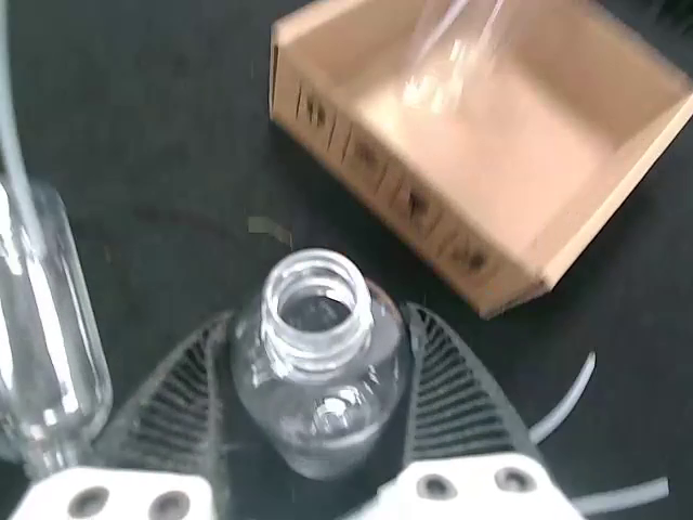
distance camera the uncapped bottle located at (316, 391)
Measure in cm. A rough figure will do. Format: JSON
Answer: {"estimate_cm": 10}
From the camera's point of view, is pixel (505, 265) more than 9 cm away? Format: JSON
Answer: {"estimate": true}
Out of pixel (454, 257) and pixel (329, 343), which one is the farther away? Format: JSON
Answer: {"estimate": "pixel (454, 257)"}
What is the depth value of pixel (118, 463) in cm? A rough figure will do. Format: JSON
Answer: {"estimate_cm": 8}
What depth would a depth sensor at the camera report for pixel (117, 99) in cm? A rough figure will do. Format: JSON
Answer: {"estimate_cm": 24}
